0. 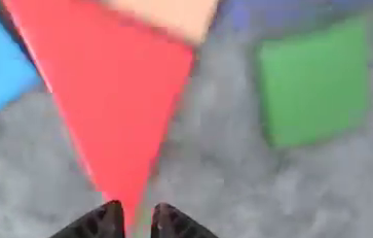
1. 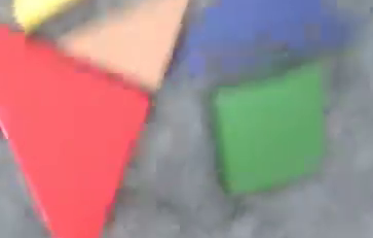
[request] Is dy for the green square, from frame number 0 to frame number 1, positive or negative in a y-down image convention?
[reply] positive
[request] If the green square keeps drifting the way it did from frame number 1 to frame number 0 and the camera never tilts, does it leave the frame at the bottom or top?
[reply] top
